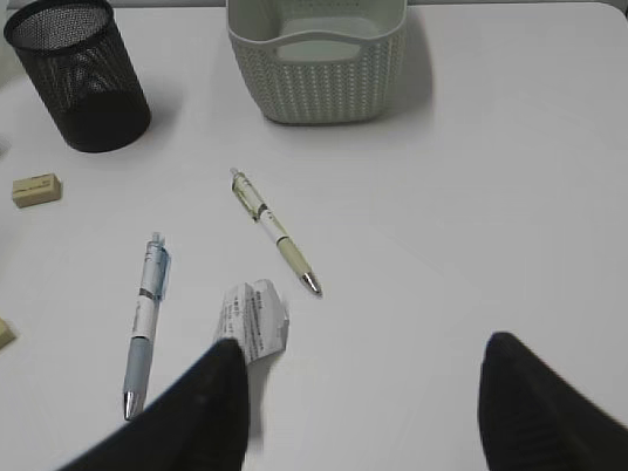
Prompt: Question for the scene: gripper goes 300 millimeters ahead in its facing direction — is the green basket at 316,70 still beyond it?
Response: Yes

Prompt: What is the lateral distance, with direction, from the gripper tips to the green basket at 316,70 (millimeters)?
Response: Estimate: 31 millimeters to the left.

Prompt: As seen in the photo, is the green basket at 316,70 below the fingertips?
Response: No.

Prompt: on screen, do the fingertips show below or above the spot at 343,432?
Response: In the photo, the fingertips are above the spot at 343,432.

